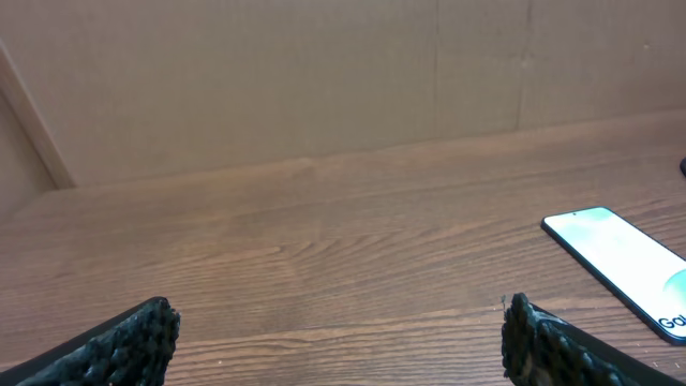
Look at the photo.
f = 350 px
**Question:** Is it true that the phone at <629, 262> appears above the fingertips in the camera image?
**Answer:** yes

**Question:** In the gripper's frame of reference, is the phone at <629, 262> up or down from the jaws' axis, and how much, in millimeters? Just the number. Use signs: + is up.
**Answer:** -119

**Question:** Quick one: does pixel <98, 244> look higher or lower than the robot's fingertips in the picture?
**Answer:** higher

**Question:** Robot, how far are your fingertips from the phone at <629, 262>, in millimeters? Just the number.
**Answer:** 336

